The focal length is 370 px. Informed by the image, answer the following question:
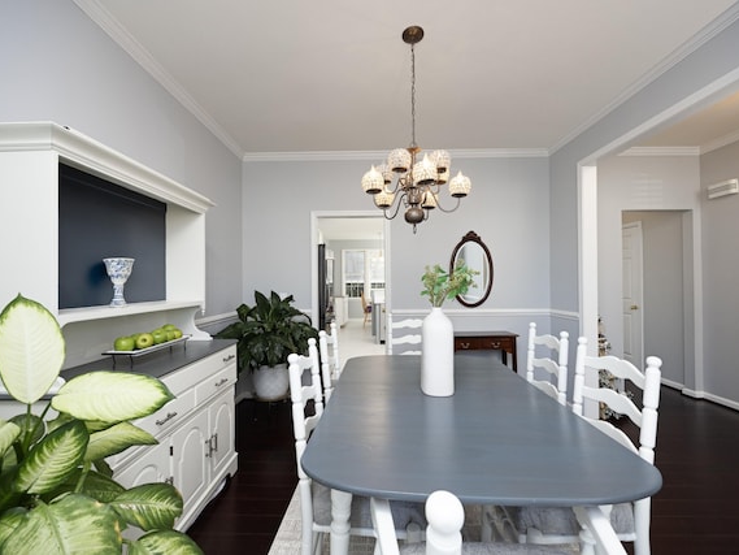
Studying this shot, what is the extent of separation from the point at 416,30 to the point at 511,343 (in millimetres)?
2936

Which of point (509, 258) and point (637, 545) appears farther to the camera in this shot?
point (509, 258)

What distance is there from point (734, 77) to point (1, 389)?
3.79m

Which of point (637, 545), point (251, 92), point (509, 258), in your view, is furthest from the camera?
point (509, 258)

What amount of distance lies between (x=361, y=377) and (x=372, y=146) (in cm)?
278

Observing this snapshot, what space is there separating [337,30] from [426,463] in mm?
2311

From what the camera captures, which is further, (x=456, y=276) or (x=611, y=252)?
(x=611, y=252)

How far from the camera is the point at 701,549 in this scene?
6.14ft

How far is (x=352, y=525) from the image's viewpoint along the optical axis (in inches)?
51.3

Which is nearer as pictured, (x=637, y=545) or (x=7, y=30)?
(x=637, y=545)

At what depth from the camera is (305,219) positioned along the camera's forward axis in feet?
13.9

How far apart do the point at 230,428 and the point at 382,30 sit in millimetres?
2717

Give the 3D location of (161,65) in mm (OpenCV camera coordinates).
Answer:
(-1411, -1435, 2449)

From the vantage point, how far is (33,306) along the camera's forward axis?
75 centimetres

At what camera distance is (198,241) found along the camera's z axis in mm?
2583

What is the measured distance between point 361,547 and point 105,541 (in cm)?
169

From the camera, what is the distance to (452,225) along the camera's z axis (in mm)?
4267

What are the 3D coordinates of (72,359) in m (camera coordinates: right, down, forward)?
(-1.46, 0.40, 1.76)

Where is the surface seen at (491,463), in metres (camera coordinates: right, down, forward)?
(0.35, 0.54, 1.07)

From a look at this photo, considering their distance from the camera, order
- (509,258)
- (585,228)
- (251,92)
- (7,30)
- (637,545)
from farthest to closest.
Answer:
(509,258) → (585,228) → (251,92) → (7,30) → (637,545)

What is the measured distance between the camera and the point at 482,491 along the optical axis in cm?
93

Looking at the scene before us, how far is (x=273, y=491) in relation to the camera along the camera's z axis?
91.9 inches

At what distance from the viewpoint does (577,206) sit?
3.72 metres
